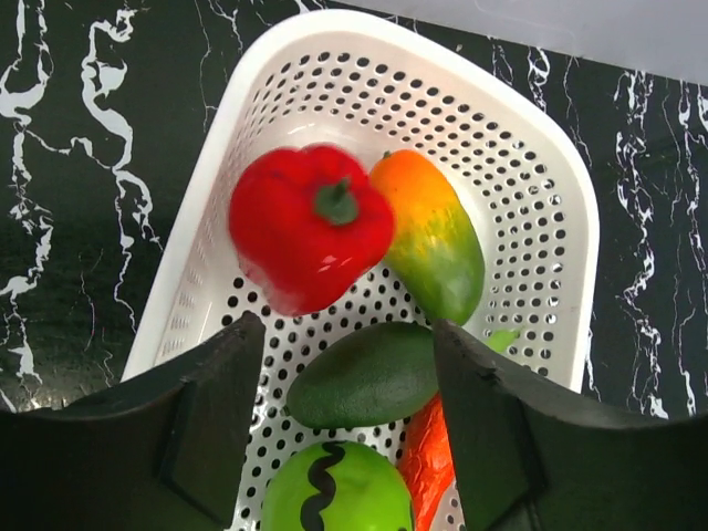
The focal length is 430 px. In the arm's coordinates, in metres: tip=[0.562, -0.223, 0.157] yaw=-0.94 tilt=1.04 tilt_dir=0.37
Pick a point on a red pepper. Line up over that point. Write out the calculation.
Red pepper: at (310, 227)
Spot straight below the gripper: (262, 323)
Gap right in the picture ≈ -0.001 m
Gap up in the picture ≈ 0.043 m
Picture right, in the arm's axes = (cos(yaw), sin(yaw)) = (cos(-0.94), sin(-0.94)) = (0.590, -0.808)
Picture up, in the arm's axes = (-sin(yaw), cos(yaw)) = (0.808, 0.590)
Move = gap right × picture right + gap up × picture up = -0.001 × (0.590, -0.808) + 0.043 × (0.808, 0.590) = (0.034, 0.026) m
New position = tip + move = (0.562, -0.223) + (0.034, 0.026) = (0.596, -0.197) m
Length of the move = √(0.034² + 0.026²) = 0.043 m
Lined up already (within 0.02 m)? 0.043 ≥ 0.02, so no
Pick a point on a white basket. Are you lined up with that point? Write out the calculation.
White basket: at (553, 188)
Spot straight below the gripper: (262, 323)
Gap right in the picture ≈ 0.163 m
Gap up in the picture ≈ 0.088 m
Picture right, in the arm's axes = (cos(yaw), sin(yaw)) = (cos(-0.94), sin(-0.94)) = (0.590, -0.808)
Picture up, in the arm's axes = (-sin(yaw), cos(yaw)) = (0.808, 0.590)
Move = gap right × picture right + gap up × picture up = 0.163 × (0.590, -0.808) + 0.088 × (0.808, 0.590) = (0.167, -0.080) m
New position = tip + move = (0.562, -0.223) + (0.167, -0.080) = (0.729, -0.303) m
Length of the move = √(0.167² + (-0.080)²) = 0.185 m
Lined up (within 0.02 m)? 0.185 ≥ 0.02, so no
